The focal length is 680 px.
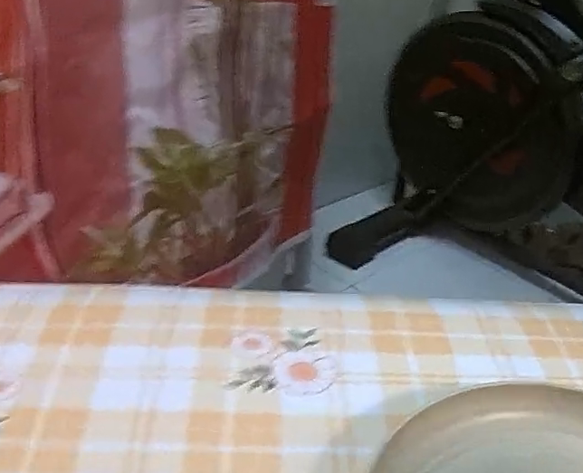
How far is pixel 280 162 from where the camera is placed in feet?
3.184

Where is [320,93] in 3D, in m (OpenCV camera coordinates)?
(0.039, -0.214, 0.995)

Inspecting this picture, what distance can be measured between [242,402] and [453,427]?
11.4 cm

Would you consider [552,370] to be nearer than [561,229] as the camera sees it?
Yes

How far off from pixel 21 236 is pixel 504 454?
51.6 cm

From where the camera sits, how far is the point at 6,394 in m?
0.357

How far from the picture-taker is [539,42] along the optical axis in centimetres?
118.1

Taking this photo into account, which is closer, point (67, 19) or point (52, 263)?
point (67, 19)

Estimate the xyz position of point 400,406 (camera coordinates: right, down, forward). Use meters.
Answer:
(0.059, 0.093, 0.359)

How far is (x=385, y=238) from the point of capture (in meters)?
1.463

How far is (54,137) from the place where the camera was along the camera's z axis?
2.126 ft

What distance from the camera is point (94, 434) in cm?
33.2

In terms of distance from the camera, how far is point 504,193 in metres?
1.354

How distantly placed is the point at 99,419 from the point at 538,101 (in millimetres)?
1088

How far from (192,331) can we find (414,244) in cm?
113.0

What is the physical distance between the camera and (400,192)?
64.83 inches

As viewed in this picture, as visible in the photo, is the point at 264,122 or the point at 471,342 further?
the point at 264,122

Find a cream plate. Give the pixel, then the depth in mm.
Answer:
(546, 437), 325 mm
